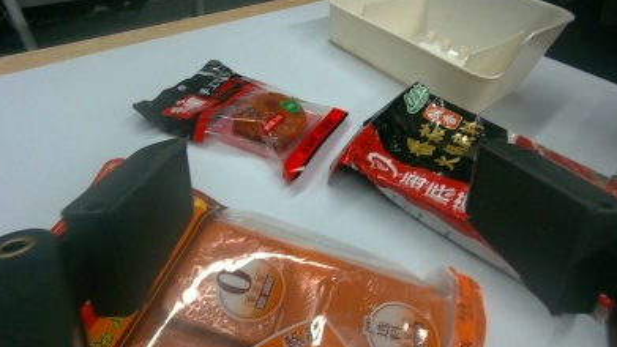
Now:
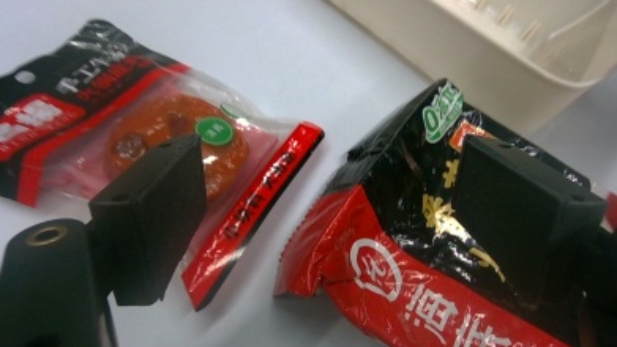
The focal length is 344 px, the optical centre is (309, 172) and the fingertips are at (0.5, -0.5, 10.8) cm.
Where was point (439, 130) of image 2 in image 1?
[415, 106]
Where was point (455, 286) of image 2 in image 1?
[426, 173]
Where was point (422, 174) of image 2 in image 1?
[406, 128]
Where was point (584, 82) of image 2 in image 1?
[496, 76]
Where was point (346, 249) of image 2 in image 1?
[365, 156]
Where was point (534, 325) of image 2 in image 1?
[466, 184]
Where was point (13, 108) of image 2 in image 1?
[180, 100]
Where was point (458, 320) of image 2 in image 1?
[428, 185]
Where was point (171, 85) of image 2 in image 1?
[260, 90]
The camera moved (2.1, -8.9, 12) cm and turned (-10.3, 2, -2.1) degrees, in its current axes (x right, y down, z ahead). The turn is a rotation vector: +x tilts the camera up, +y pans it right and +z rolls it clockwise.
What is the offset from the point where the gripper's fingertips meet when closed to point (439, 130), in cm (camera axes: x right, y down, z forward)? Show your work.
In image 1: (415, 106)
Lens distortion: small
Corrected for the turn = (415, 106) rotated by (10.3, -2, 2.1) degrees = (411, 44)
Parallax in y = 44 - 130 = -86 px
Pixels from centre = 44 - 172 = -128 px
Depth = (focal length * move down - pixels from centre * move ahead) / parallax = (344 * (-8.9) - (-128) * 12) / (-86) = (-3061.6 - (-1536)) / (-86) = -1525.6 / (-86) = 17.7 cm
Right of the camera = (x - centre x) * depth / focal length = (439 - 309) * 17.7 / 344 = 6.7 cm
Down from the camera = (y - centre y) * depth / focal length = (130 - 172) * 17.7 / 344 = -2.2 cm
Offset = (right, down, depth) - fingertips = (6.7, -2.2, 17.7) - (0.5, -0.5, 10.8) = (6.2, -1.7, 6.9) cm
Would closing now pinch that exact spot? no
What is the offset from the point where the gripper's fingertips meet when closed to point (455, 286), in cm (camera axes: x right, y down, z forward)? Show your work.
In image 1: (426, 173)
Lens distortion: small
Corrected for the turn = (426, 173) rotated by (10.3, -2, 2.1) degrees = (415, 115)
Parallax in y = 115 - 286 = -171 px
Pixels from centre = 115 - 172 = -57 px
Depth = (focal length * move down - pixels from centre * move ahead) / parallax = (344 * (-8.9) - (-57) * 12) / (-171) = (-3061.6 - (-684)) / (-171) = -2377.6 / (-171) = 13.9 cm
Right of the camera = (x - centre x) * depth / focal length = (455 - 309) * 13.9 / 344 = 5.9 cm
Down from the camera = (y - centre y) * depth / focal length = (286 - 172) * 13.9 / 344 = 4.6 cm
Offset = (right, down, depth) - fingertips = (5.9, 4.6, 13.9) - (0.5, -0.5, 10.8) = (5.4, 5.1, 3.1) cm
Would closing now pinch that exact spot? no
